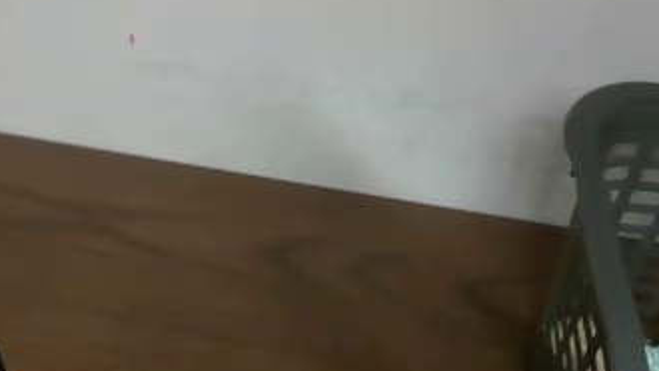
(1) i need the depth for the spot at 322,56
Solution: 0.608 m
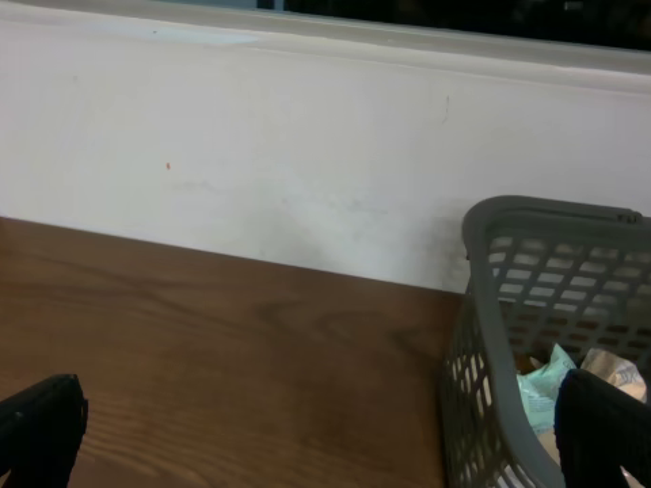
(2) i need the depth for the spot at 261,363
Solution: 0.604 m
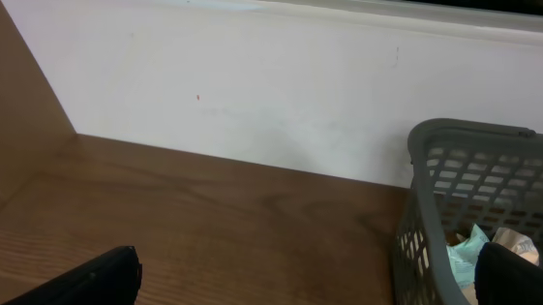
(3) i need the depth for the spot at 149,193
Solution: 0.688 m
